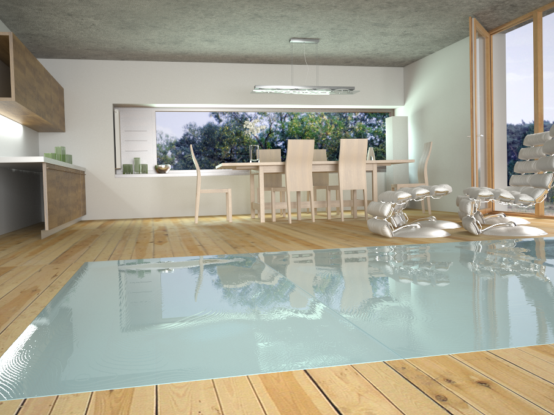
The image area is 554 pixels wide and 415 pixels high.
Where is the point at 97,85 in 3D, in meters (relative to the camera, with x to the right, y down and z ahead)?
(-2.75, -1.88, 8.28)

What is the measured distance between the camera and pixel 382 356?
152 centimetres

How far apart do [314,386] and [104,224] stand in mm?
6486

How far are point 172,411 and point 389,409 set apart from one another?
0.47 metres

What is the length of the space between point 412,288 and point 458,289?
0.20 meters

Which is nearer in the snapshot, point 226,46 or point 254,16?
point 254,16

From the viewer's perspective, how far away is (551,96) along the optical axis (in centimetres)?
617

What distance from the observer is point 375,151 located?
9789 millimetres

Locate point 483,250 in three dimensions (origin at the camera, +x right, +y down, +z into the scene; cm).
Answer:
(140, 29, 369)

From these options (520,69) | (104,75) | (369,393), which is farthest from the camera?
(520,69)

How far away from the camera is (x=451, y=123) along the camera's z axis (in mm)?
7959

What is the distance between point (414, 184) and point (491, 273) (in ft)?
15.9

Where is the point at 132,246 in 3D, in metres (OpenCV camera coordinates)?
(-1.19, 0.32, 4.46)

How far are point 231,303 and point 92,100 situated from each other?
689cm

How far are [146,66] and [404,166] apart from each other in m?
4.45

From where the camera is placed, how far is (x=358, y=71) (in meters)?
9.21

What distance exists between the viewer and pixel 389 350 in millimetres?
1569

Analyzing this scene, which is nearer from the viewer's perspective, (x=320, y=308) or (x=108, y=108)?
(x=320, y=308)

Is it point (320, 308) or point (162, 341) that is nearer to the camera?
point (162, 341)

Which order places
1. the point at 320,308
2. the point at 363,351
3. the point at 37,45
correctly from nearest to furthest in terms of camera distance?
the point at 363,351
the point at 320,308
the point at 37,45

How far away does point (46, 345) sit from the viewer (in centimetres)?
170

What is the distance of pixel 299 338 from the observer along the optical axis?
1.71 m
